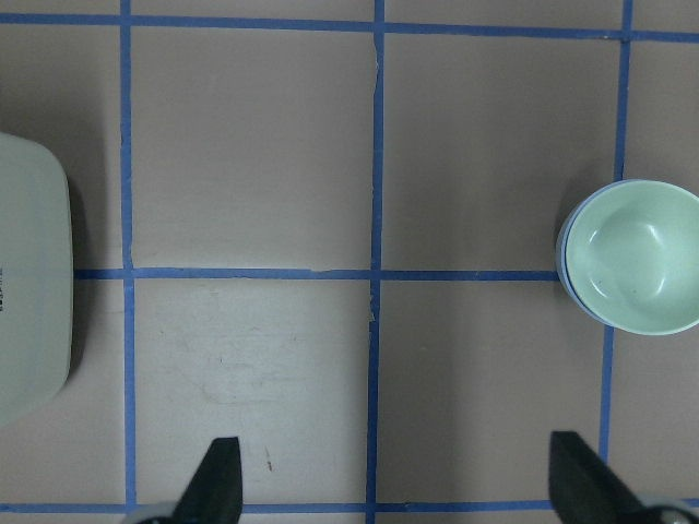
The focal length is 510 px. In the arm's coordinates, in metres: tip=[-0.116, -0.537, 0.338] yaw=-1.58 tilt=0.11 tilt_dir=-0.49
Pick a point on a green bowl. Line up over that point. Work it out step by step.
Green bowl: at (631, 246)
Spot straight below the gripper: (351, 315)
Offset right in the picture ≈ 0.276 m
Offset up in the picture ≈ 0.063 m
Picture right, in the arm's axes = (cos(yaw), sin(yaw)) = (cos(-1.58), sin(-1.58)) = (-0.009, -1.000)
Picture up, in the arm's axes = (-sin(yaw), cos(yaw)) = (1.000, -0.009)
Move = offset right × picture right + offset up × picture up = 0.276 × (-0.009, -1.000) + 0.063 × (1.000, -0.009) = (0.061, -0.277) m
Target = tip + move = (-0.116, -0.537) + (0.061, -0.277) = (-0.055, -0.814) m
Distance to move = √(0.061² + (-0.277)²) = 0.284 m
Already lined up (within 0.02 m)? 0.284 ≥ 0.02, so no
